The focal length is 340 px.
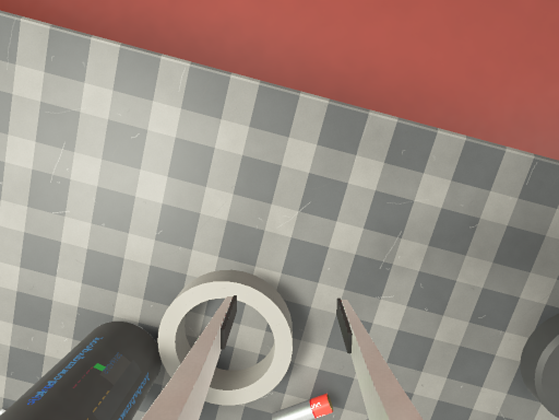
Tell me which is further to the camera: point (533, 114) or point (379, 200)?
point (533, 114)

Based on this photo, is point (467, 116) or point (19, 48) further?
point (467, 116)

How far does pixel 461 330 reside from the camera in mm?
275

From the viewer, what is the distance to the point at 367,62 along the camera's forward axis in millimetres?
917

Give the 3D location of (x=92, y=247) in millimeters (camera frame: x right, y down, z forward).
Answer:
(-149, 30, 273)

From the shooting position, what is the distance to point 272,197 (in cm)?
26.1

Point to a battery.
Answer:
(306, 409)

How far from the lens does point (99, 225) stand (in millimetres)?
270

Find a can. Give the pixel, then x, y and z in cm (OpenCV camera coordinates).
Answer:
(95, 378), at (-11.6, 10.6, 21.6)

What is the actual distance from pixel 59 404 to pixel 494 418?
1.066 feet

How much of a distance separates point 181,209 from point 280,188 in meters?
0.078

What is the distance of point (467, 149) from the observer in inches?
9.82

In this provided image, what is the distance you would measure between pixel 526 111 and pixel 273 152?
0.975 m

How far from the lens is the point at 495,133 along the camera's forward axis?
93.8 centimetres

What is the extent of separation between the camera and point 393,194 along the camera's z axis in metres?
0.257

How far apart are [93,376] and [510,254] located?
0.307 metres

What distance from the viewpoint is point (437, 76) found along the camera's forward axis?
917mm

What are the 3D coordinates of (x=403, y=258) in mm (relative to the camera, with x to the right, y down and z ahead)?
(96, 38, 266)

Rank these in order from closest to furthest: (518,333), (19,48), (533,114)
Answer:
(19,48) → (518,333) → (533,114)
